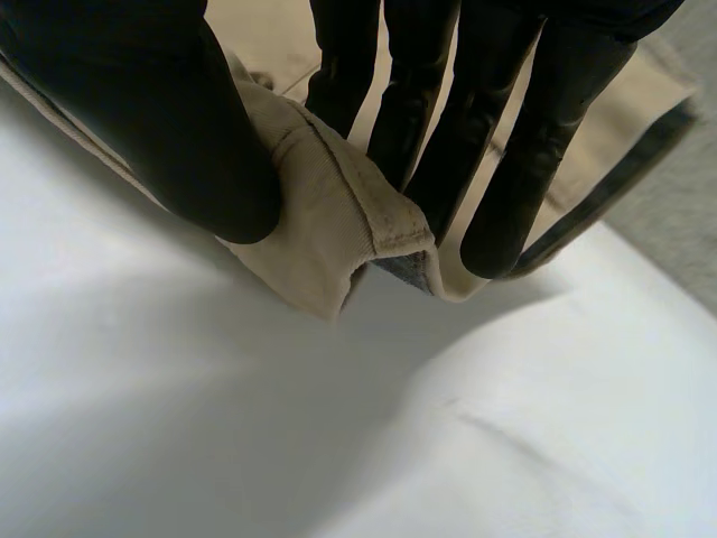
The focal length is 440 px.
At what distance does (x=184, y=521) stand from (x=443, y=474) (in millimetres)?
77

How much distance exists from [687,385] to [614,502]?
7.01 inches

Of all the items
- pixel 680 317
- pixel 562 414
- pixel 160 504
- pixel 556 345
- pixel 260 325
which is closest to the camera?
pixel 160 504

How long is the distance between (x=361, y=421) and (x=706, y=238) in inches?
22.38

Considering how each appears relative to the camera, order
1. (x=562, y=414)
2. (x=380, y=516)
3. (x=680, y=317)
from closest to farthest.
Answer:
(x=380, y=516)
(x=562, y=414)
(x=680, y=317)

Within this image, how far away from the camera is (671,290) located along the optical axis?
0.494 metres

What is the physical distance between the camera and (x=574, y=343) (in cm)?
24.8

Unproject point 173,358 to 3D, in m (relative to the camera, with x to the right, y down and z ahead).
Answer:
(-0.049, 0.025, 0.118)

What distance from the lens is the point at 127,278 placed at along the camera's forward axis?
12.8 centimetres

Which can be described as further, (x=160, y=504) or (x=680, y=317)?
(x=680, y=317)

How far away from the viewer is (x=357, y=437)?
12.9cm

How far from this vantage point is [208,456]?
0.341ft

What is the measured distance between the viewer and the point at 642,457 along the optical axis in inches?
7.81

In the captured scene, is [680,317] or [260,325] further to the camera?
[680,317]

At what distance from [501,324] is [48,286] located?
0.190 meters

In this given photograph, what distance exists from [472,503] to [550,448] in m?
0.055

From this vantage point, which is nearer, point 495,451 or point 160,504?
point 160,504

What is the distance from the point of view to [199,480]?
0.325 feet

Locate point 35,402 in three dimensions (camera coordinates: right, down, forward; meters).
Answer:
(-0.068, 0.029, 0.093)

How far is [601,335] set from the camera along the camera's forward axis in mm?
277

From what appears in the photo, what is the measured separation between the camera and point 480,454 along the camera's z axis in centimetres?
14.9

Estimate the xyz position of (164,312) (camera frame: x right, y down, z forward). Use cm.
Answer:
(-5.5, 1.3, 12.7)

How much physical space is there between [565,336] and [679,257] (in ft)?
1.319
